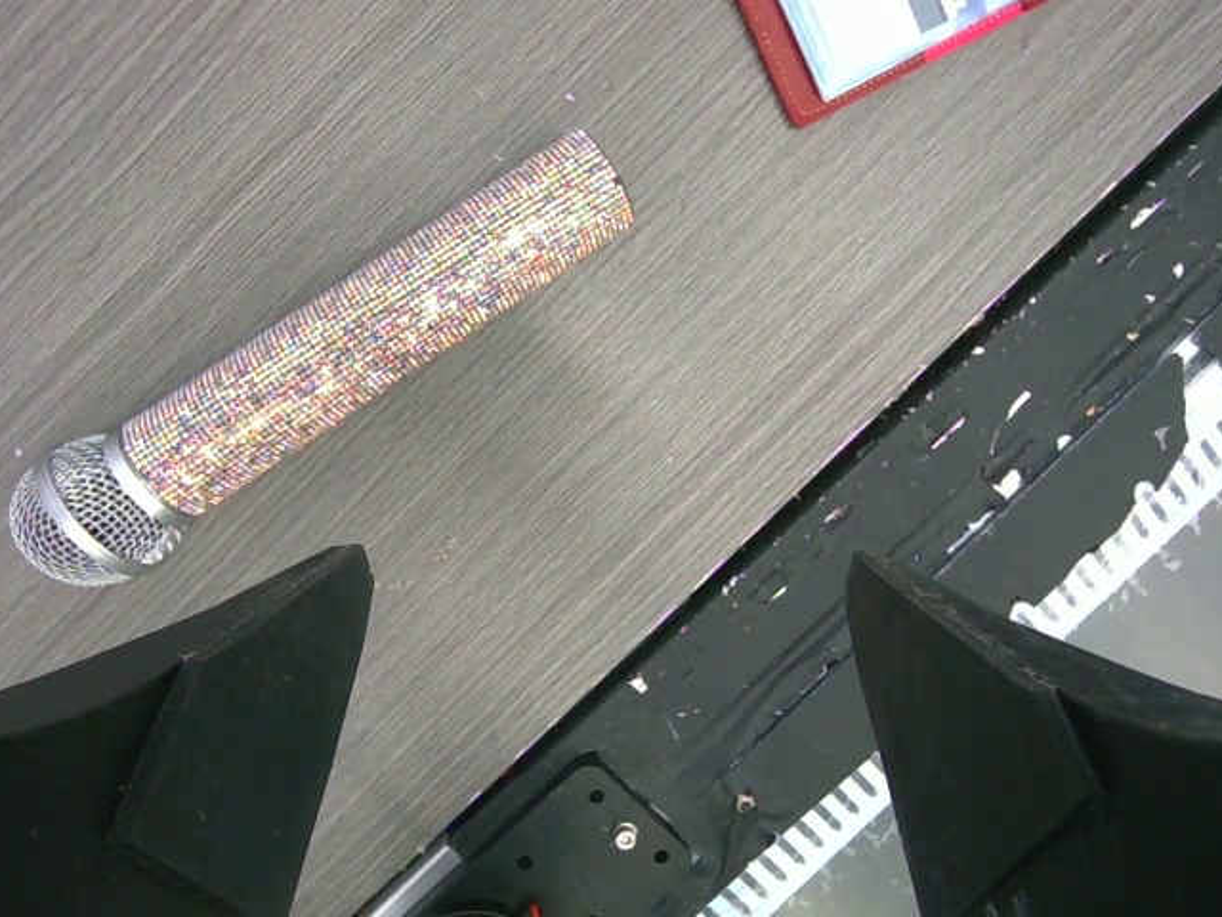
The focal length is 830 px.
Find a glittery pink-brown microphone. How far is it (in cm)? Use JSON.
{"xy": [105, 505], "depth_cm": 25.8}
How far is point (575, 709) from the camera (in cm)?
34.6
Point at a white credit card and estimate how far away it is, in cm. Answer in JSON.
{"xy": [860, 37], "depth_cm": 30.7}
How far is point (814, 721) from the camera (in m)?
0.352
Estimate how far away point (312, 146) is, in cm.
29.4
